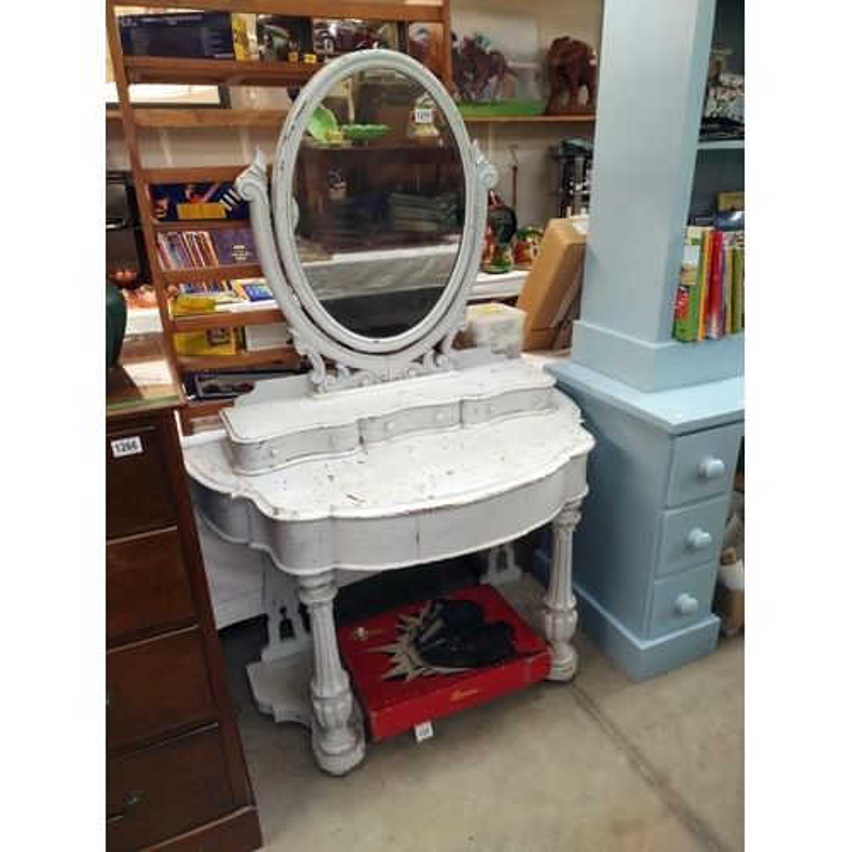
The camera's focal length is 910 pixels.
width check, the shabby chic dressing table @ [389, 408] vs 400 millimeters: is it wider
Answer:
Yes
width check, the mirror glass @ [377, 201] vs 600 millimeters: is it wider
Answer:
No
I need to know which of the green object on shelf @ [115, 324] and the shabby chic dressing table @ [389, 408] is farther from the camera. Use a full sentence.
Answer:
Of the green object on shelf @ [115, 324] and the shabby chic dressing table @ [389, 408], the more distant from the viewpoint is the shabby chic dressing table.
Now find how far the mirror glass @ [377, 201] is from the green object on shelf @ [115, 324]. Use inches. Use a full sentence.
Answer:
The actual distance between the green object on shelf @ [115, 324] and the mirror glass @ [377, 201] is close to 27.2 inches.
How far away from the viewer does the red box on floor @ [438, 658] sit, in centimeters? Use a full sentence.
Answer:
The red box on floor @ [438, 658] appears at a camera distance of 225.8 centimeters.
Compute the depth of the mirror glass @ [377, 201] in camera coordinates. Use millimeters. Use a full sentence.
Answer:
Relative to the camera, the mirror glass @ [377, 201] sits at a depth of 2087 millimeters.
